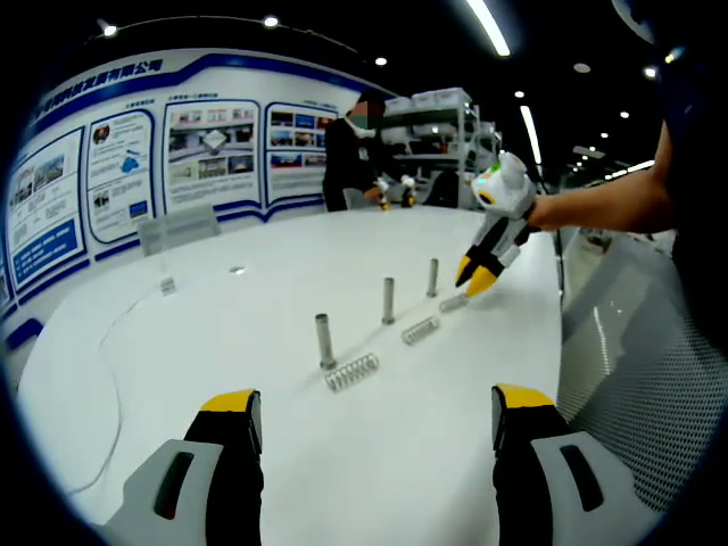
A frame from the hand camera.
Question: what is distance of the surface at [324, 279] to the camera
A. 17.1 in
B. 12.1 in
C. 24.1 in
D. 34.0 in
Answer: A

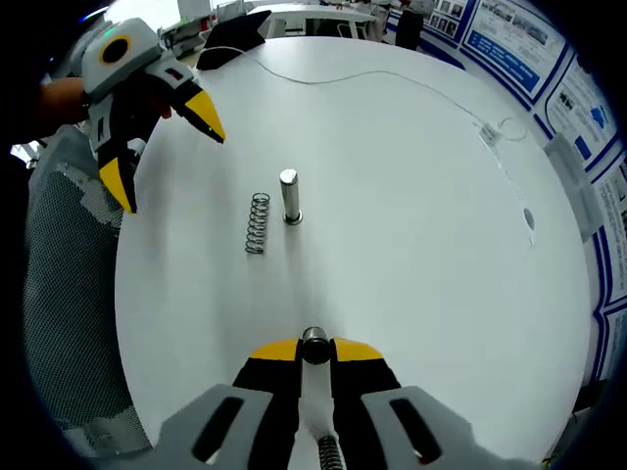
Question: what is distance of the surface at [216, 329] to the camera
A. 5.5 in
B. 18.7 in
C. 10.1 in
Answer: A

